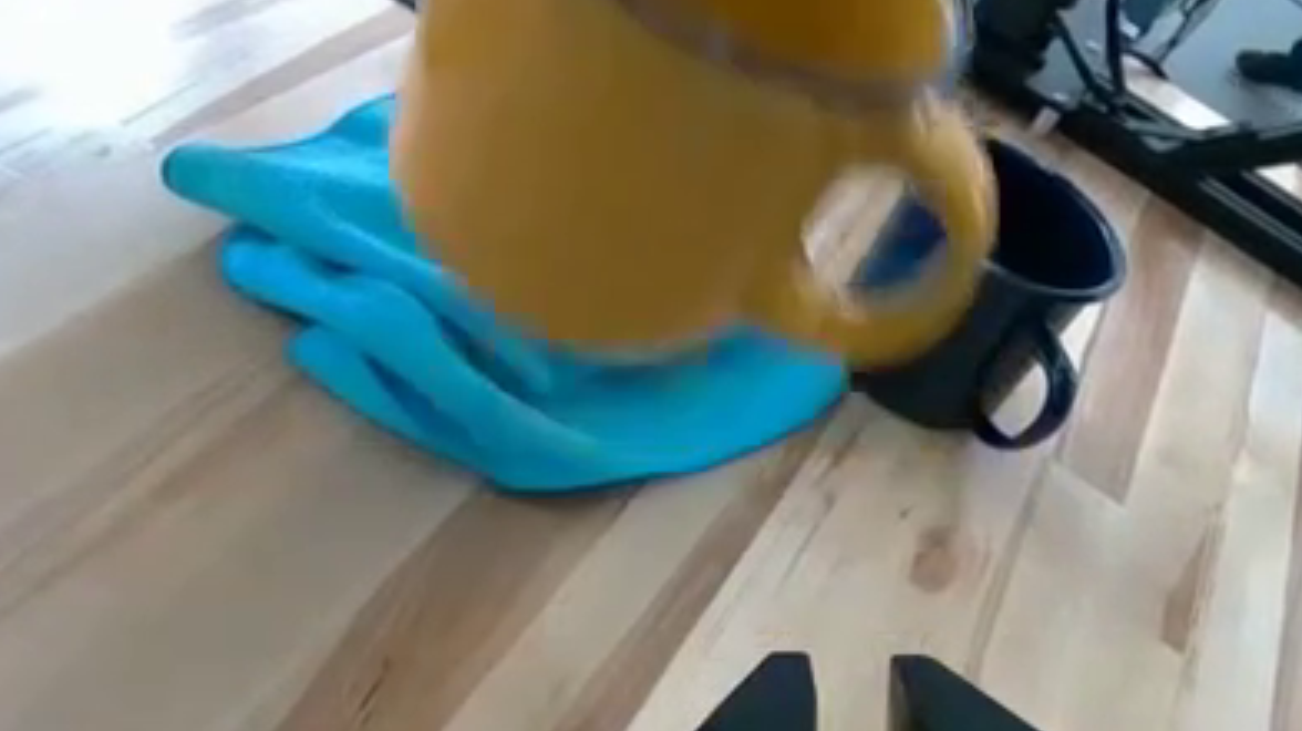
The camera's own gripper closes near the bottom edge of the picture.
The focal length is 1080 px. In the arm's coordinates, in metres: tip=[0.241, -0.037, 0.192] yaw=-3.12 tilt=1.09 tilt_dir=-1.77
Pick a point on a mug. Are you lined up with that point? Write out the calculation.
Mug: at (622, 151)
Going straight down, the gripper lands: below the picture
Gap right in the picture: about -0.029 m
Gap up in the picture: about 0.118 m
Picture right, in the arm's axes = (cos(yaw), sin(yaw)) = (cos(-3.12), sin(-3.12)) = (-1.000, -0.022)
Picture up, in the arm's axes = (-sin(yaw), cos(yaw)) = (0.022, -1.000)
Move = gap right * picture right + gap up * picture up = -0.029 * (-1.000, -0.022) + 0.118 * (0.022, -1.000) = (0.032, -0.117) m
Target = tip + move = (0.241, -0.037) + (0.032, -0.117) = (0.273, -0.154) m
Distance to move = sqrt(0.032^2 + (-0.117)^2) = 0.121 m
Lined up (within 0.02 m)? 0.121 >= 0.02, so no
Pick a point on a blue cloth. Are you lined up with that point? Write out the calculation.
Blue cloth: at (556, 423)
Going straight down, the gripper lands: below the picture
Gap right in the picture: about -0.015 m
Gap up in the picture: about 0.208 m
Picture right, in the arm's axes = (cos(yaw), sin(yaw)) = (cos(-3.12), sin(-3.12)) = (-1.000, -0.022)
Picture up, in the arm's axes = (-sin(yaw), cos(yaw)) = (0.022, -1.000)
Move = gap right * picture right + gap up * picture up = -0.015 * (-1.000, -0.022) + 0.208 * (0.022, -1.000) = (0.020, -0.208) m
Target = tip + move = (0.241, -0.037) + (0.020, -0.208) = (0.261, -0.245) m
Distance to move = sqrt(0.020^2 + (-0.208)^2) = 0.209 m
Lined up (within 0.02 m)? 0.209 >= 0.02, so no
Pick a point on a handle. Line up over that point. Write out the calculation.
Handle: at (928, 157)
Going straight down, the gripper lands: below the picture
Gap right in the picture: about 0.026 m
Gap up in the picture: about 0.128 m
Picture right, in the arm's axes = (cos(yaw), sin(yaw)) = (cos(-3.12), sin(-3.12)) = (-1.000, -0.022)
Picture up, in the arm's axes = (-sin(yaw), cos(yaw)) = (0.022, -1.000)
Move = gap right * picture right + gap up * picture up = 0.026 * (-1.000, -0.022) + 0.128 * (0.022, -1.000) = (-0.023, -0.129) m
Target = tip + move = (0.241, -0.037) + (-0.023, -0.129) = (0.218, -0.166) m
Distance to move = sqrt((-0.023)^2 + (-0.129)^2) = 0.131 m
Lined up before the move (within 0.02 m)? 0.131 >= 0.02, so no
